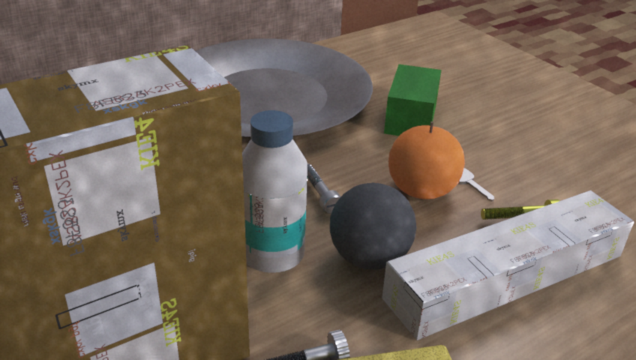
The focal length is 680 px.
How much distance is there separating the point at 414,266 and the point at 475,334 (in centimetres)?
6.5

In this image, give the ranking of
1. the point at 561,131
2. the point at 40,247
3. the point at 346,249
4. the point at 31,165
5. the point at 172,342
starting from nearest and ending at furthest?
the point at 31,165 → the point at 40,247 → the point at 172,342 → the point at 346,249 → the point at 561,131

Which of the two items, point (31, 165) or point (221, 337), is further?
point (221, 337)

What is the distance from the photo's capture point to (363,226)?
49.1 centimetres

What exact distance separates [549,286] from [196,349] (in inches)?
10.76

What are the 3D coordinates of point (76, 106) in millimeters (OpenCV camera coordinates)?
(-114, -35, 322)

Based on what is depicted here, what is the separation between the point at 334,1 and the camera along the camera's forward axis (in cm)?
117.8

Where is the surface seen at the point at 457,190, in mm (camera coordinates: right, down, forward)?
(127, 10, 622)

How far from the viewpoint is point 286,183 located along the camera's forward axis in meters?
0.479

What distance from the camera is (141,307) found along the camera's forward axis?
14.98 inches

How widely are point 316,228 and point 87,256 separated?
25.6 centimetres

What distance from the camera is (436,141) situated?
1.892 ft

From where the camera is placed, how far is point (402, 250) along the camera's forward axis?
0.503 metres

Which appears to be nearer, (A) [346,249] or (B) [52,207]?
(B) [52,207]

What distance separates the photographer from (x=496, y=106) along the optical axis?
0.756 meters

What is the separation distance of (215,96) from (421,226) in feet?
0.954

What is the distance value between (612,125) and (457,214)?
0.828 ft

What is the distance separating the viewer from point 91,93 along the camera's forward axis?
0.334 m

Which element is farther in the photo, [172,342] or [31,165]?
[172,342]

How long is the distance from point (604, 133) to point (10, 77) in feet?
2.462

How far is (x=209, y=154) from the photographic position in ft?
1.152

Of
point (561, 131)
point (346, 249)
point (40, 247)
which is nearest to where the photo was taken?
point (40, 247)

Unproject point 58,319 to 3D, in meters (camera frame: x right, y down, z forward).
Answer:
(-0.135, 0.072, 0.353)
